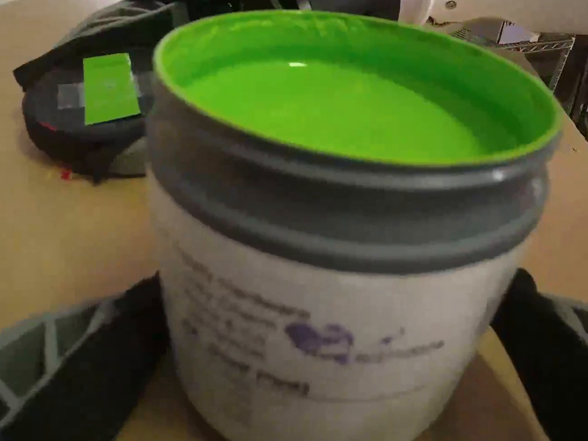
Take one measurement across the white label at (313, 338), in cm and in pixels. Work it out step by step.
Physical size ≈ 5.7 cm
Edges: (166, 310), (465, 367)
Apparent size = √((465 - 166)² + (367 - 310)²) = 304 px
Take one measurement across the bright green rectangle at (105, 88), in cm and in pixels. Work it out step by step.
Physical size ≈ 2.2 cm
Edges: (83, 92), (135, 84)
Apparent size = √((135 - 83)² + (92 - 84)²) = 53 px
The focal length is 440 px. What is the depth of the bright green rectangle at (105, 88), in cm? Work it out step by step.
Depth = focal length · physical size / apparent size = 440 · 2.2 / 53 = 18.3 cm
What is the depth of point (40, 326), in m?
0.073
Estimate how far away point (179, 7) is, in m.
0.215
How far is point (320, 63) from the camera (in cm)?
10.6
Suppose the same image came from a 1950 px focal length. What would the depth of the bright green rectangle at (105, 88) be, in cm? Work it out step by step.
Depth = focal length · physical size / apparent size = 1950 · 2.2 / 53 = 80.9 cm
